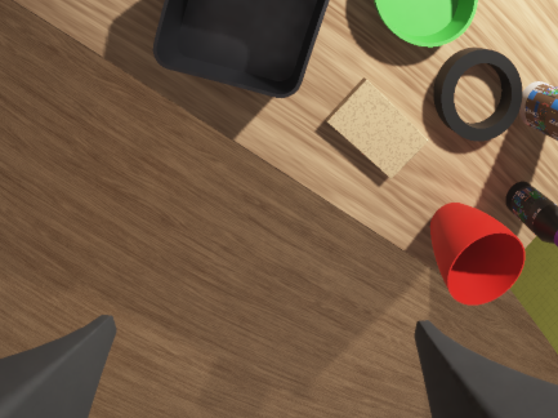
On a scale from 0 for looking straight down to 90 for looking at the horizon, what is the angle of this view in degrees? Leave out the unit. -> 26
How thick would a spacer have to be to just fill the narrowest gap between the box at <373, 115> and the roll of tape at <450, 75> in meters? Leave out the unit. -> 0.029
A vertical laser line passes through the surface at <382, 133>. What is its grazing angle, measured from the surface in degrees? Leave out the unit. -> 90
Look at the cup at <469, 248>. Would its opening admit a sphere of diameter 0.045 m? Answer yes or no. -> yes
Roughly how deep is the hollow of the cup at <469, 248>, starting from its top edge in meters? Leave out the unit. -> 0.108
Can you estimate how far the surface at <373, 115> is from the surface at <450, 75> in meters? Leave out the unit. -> 0.096
